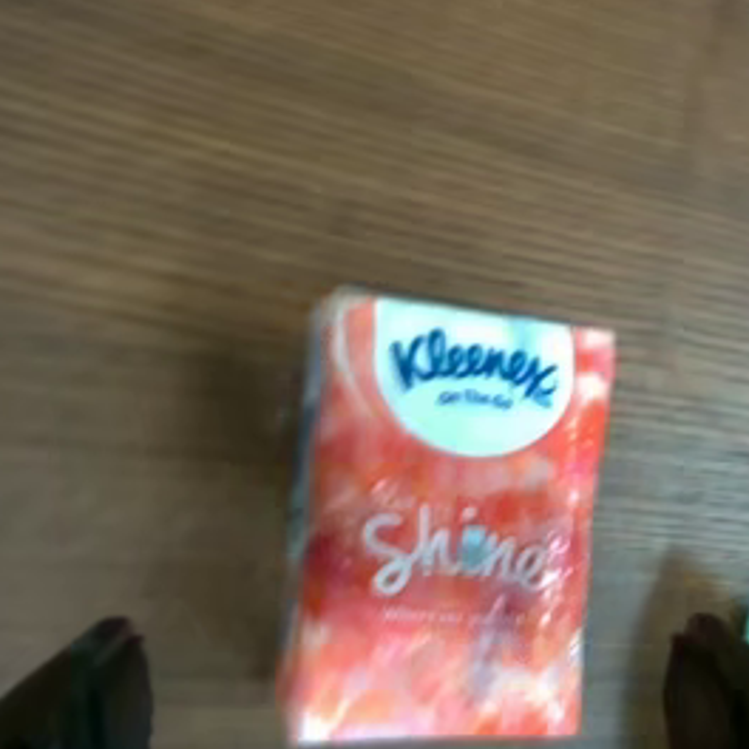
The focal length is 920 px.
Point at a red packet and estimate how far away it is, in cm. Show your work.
Pixel: (452, 392)
Edges: (423, 737), (466, 311)
Apparent size = sqrt((466 - 423)^2 + (737 - 311)^2) = 428 px
Physical size: about 7.0 cm
Distance = focal length * physical size / apparent size = 920 * 7.0 / 428 = 15.0 cm
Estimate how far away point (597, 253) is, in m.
0.197
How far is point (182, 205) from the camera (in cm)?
16.5
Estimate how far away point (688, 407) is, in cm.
20.6
